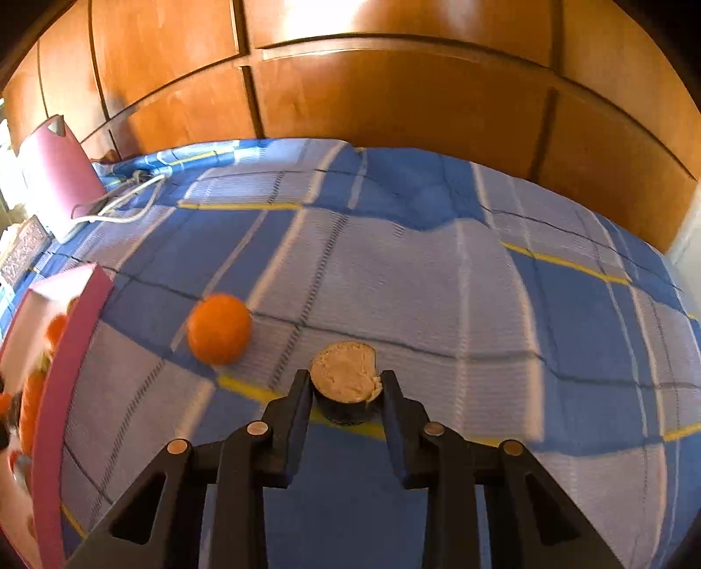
Could you estimate how much farther the spot at (x=429, y=324) is from the camera than the dark skin at (x=346, y=370)? Tell me briefly. Answer: The gap is 0.041 m.
Depth of the checked blue bedspread at (x=438, y=272) from the viewer? Tell me briefly. Answer: I'd estimate 0.170 m.
Report the depth value at the spot at (x=506, y=244). Tell me briefly. Answer: Estimated at 0.186 m.
